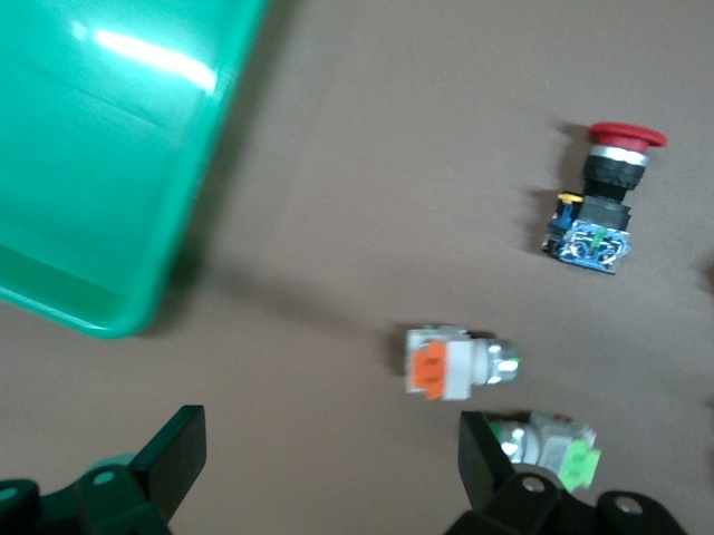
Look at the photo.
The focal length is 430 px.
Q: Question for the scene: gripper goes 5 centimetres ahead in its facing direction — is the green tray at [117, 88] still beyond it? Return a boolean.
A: True
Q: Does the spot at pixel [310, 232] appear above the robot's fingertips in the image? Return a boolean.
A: True.
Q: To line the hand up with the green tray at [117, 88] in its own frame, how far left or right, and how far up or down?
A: Left by 0.129 metres and up by 0.160 metres.
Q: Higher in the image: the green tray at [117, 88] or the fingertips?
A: The green tray at [117, 88].
